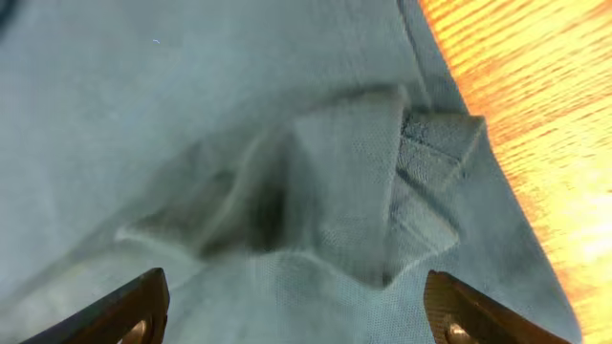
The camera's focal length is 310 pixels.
Shift needed to aim at the blue garment located at (236,152), excluding any forward motion? Use centimeters. 3.1 cm left, 2.0 cm up.
How much more must the gripper move forward for its fingers to be level with the blue garment located at (236,152)? Use centimeters. 6.0 cm.
